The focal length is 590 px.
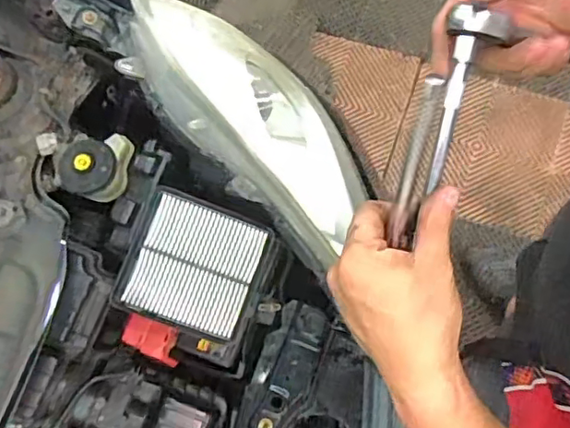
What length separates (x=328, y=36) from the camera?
1723 mm

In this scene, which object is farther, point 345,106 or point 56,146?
point 345,106

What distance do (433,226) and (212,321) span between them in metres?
0.417

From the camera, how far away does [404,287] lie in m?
0.381

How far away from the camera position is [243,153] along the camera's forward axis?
29.58 inches

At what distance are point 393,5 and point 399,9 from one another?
0.026 m

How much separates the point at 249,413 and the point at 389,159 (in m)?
0.951

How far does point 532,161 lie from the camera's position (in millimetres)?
1563

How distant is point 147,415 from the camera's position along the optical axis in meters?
0.769

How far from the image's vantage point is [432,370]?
37.7 centimetres

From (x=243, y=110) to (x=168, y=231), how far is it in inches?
9.07

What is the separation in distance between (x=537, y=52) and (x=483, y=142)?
1242 mm

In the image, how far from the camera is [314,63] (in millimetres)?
1688

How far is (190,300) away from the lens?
0.737 metres

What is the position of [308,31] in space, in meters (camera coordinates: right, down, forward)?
(0.069, -0.531, 1.718)

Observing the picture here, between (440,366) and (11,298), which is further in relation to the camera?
(11,298)

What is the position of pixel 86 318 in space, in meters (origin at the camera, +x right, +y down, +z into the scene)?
(-0.262, 0.138, 0.776)

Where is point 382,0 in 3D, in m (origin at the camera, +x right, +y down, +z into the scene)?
(0.293, -0.644, 1.779)

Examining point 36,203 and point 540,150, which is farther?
point 540,150

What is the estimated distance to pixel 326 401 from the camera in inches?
31.37

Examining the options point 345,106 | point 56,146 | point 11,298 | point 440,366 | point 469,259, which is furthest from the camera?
point 345,106

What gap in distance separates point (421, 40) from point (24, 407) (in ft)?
4.726

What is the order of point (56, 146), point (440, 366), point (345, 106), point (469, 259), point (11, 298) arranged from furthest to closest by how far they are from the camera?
point (345, 106) → point (469, 259) → point (56, 146) → point (11, 298) → point (440, 366)
